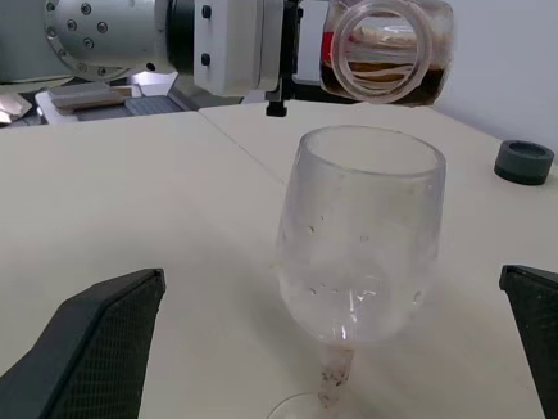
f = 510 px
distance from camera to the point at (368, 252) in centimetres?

18.9cm

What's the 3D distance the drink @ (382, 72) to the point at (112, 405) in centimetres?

18.3cm

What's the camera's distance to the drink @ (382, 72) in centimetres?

21.8cm

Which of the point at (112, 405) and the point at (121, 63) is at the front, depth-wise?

the point at (112, 405)

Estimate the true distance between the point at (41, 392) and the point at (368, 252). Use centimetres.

14.4cm

